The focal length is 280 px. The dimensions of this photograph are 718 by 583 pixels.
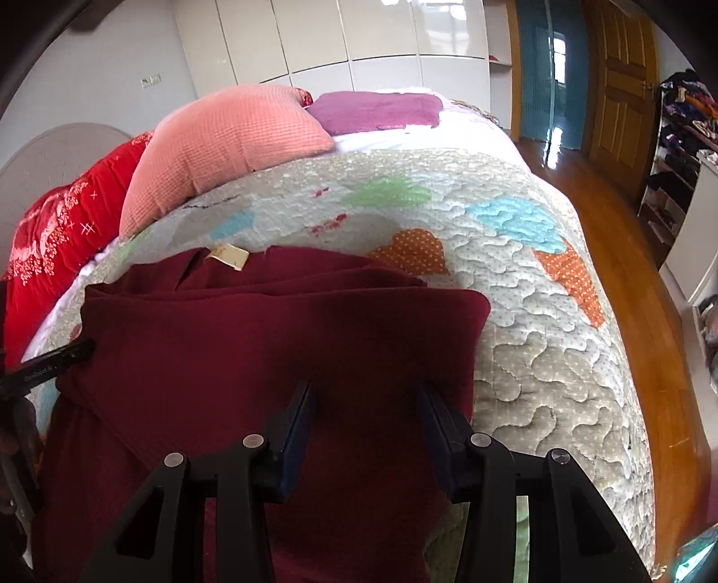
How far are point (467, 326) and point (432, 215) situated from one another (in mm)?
135

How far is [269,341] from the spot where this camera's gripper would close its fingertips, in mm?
58

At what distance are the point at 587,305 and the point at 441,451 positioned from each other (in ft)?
0.54

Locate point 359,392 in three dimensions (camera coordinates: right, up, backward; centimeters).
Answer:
(-0.1, -3.4, -12.3)

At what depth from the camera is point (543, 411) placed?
111 mm

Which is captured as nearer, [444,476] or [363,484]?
[444,476]

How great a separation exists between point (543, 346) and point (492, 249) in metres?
0.09

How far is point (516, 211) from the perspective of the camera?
219 millimetres

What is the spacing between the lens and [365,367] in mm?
127

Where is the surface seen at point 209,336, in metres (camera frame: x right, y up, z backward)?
(-0.095, -0.011, -0.156)

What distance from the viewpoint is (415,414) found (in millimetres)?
114

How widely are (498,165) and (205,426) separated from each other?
16.14 inches

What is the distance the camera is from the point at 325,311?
144 millimetres

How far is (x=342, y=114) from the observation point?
1.599 feet

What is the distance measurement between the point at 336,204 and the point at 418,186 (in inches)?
3.44

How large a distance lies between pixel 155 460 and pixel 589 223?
173.1 cm

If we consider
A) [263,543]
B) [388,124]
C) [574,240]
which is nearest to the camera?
[263,543]

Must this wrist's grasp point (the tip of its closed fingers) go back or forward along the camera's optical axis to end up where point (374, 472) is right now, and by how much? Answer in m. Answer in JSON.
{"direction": "back", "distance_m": 0.025}

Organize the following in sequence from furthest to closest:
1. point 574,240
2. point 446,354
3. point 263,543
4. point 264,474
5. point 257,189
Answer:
point 257,189
point 574,240
point 446,354
point 264,474
point 263,543

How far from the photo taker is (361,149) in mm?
382

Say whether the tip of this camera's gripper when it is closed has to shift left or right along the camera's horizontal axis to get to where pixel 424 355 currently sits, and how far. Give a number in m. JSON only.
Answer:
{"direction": "right", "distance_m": 0.028}

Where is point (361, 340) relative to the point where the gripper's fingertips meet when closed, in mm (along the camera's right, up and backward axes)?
(-1, 26, -3)

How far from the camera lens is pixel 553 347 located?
0.13 metres

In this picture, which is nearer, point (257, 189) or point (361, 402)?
point (361, 402)

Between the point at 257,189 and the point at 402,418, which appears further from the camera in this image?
the point at 257,189

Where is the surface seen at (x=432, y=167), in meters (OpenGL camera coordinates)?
(0.088, 0.184, -0.293)

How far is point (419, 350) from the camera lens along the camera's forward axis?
0.412 feet
